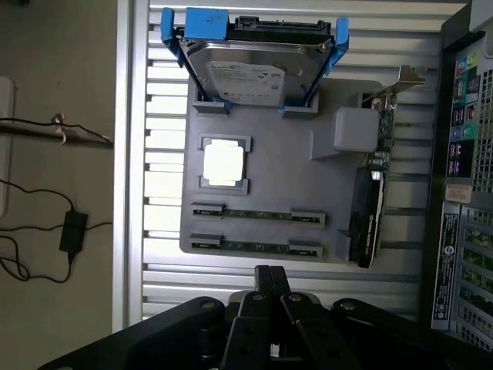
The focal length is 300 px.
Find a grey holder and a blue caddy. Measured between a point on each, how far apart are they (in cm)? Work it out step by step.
Grey holder: at (261, 166), depth: about 33.9 cm
Blue caddy: at (255, 69), depth: about 22.6 cm
Gap across the image: about 6.5 cm
Depth gap = 33.9 - 22.6 = 11.3 cm
Total distance = sqrt(gap across the image^2 + depth gap^2) = sqrt(6.5^2 + 11.3^2) = 13.0 cm
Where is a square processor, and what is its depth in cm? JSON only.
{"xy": [223, 162], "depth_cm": 32.8}
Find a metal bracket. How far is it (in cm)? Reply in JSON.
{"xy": [406, 79], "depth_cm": 21.6}
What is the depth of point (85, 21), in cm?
120.2
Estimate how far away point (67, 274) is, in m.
1.246
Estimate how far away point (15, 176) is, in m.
1.236
